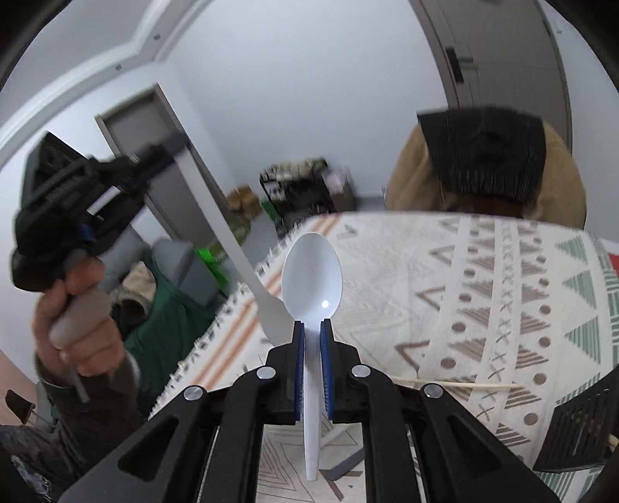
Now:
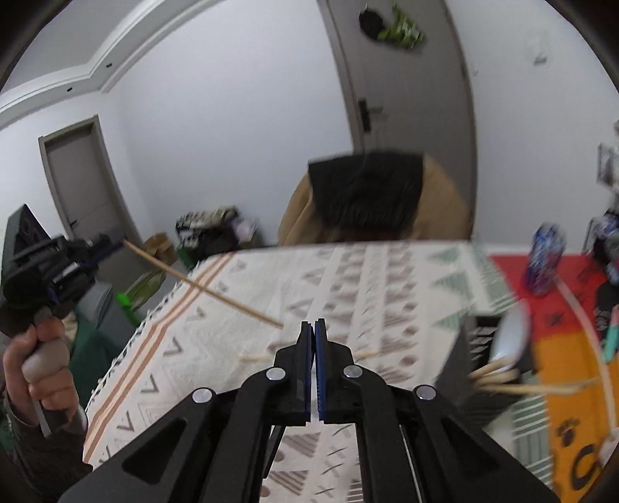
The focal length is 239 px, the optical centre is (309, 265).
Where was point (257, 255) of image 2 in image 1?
[369, 219]
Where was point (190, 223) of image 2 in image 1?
[276, 176]
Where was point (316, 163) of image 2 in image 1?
[427, 115]
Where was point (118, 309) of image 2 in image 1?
[202, 266]
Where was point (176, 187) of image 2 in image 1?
[257, 141]
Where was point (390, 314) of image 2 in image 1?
[527, 315]
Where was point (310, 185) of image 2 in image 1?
[424, 140]
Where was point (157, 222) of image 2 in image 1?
[238, 175]
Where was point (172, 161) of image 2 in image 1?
[249, 116]
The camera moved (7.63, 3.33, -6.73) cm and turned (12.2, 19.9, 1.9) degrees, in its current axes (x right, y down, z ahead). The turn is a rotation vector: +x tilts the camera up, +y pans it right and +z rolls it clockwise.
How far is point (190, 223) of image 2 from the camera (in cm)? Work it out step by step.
In image 1: (276, 176)
Lens distortion: too large to triangulate
Depth by eye: about 188.3 cm
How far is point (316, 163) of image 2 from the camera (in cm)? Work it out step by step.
In image 1: (427, 115)
Lens distortion: too large to triangulate
Depth by eye: about 62.8 cm
